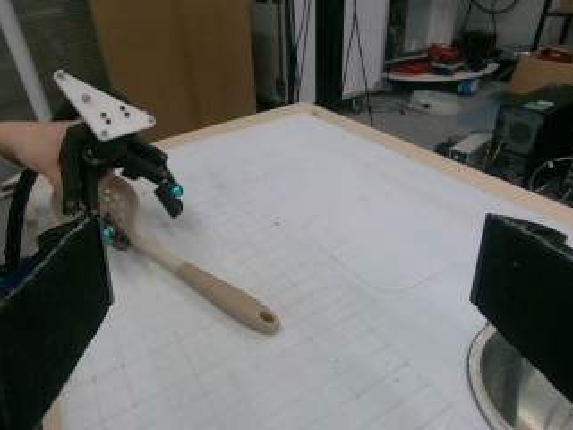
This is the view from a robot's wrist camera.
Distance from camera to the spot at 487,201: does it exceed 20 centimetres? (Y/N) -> Y
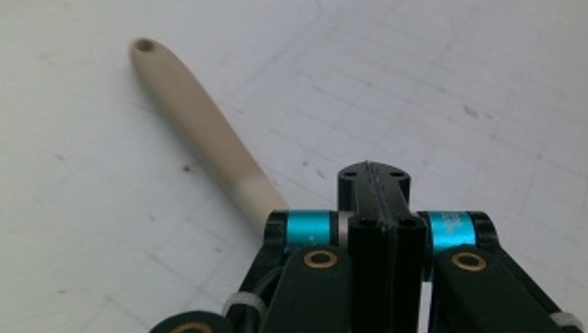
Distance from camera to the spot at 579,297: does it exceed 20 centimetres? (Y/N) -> N
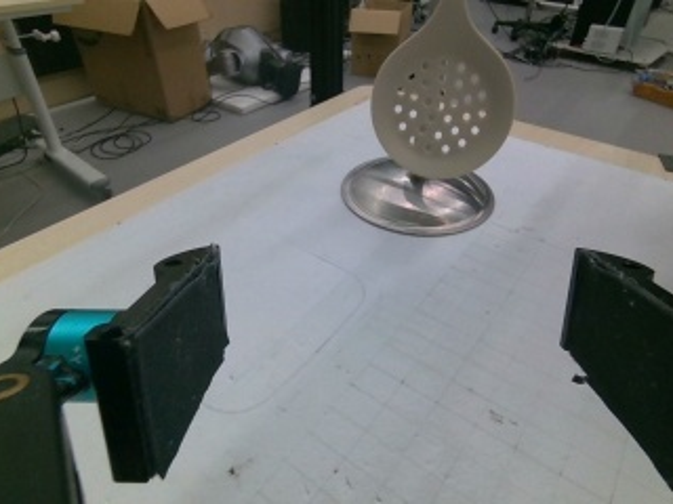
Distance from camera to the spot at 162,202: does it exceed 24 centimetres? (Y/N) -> Y
